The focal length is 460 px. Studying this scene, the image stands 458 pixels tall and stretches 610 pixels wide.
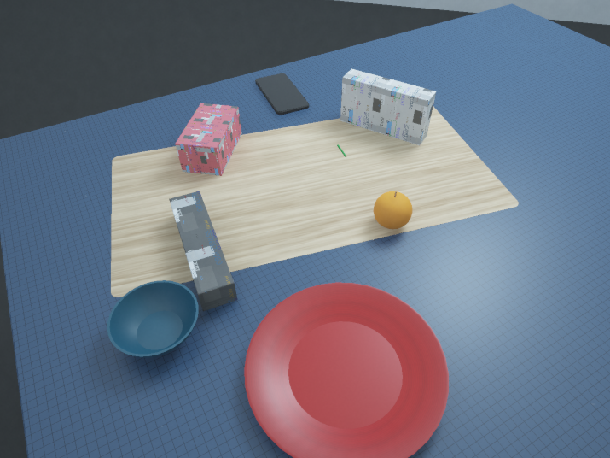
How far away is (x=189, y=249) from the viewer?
65.1cm

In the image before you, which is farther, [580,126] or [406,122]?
[580,126]

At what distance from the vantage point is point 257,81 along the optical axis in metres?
1.039

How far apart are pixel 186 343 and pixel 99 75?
2455 mm

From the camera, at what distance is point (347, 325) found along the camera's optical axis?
1.987ft

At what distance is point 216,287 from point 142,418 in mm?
172

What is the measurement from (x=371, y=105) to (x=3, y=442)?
1270 mm

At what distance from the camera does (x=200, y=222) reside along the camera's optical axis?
68.8 centimetres

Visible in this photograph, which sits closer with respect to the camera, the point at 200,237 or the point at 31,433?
the point at 31,433

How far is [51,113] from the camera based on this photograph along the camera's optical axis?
2339mm

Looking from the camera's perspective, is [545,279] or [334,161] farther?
[334,161]

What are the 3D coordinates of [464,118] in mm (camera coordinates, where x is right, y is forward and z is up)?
(327, 942, 227)

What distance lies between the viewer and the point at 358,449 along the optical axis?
0.492 m

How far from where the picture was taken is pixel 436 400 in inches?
20.50

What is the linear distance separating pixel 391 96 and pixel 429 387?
52.4cm

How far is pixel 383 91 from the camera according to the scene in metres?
0.844

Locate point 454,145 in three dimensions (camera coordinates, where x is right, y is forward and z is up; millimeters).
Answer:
(285, 877, 159)
